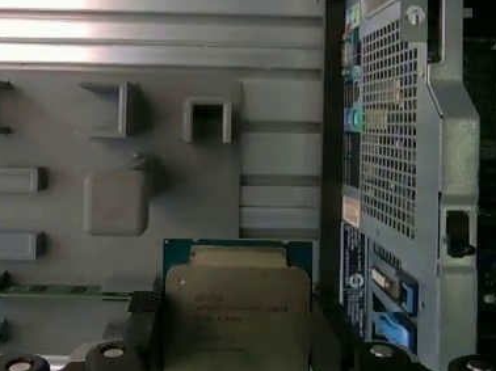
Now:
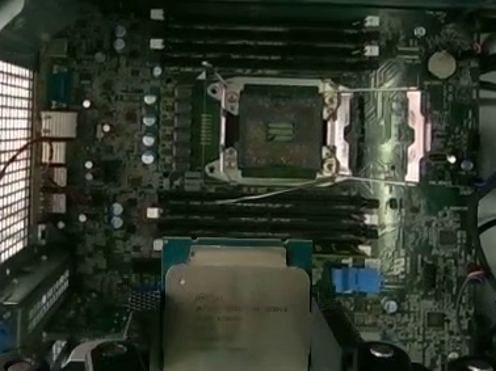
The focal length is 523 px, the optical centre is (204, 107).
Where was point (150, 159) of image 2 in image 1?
hidden
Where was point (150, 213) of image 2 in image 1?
hidden
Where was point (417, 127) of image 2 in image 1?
out of view
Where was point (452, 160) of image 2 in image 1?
out of view
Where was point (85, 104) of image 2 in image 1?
hidden
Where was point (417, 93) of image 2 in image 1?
out of view
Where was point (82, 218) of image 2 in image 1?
hidden
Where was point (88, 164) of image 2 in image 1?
hidden
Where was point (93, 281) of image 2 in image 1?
hidden
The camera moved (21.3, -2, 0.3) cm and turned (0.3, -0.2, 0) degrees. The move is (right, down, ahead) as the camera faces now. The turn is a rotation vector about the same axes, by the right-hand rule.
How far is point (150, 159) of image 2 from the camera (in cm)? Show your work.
Match in image 1: hidden, so can't triangulate
Estimated depth ≈ 35.8 cm
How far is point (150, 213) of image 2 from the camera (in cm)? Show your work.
Match in image 1: hidden, so can't triangulate
Estimated depth ≈ 34.8 cm
